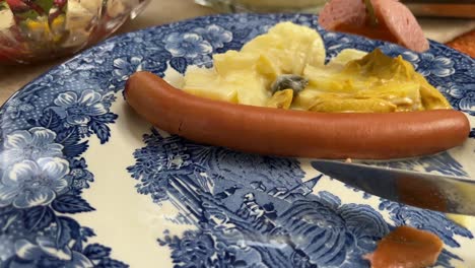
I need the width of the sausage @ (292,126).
1.9 centimeters
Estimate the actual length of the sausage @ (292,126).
15.0 centimeters
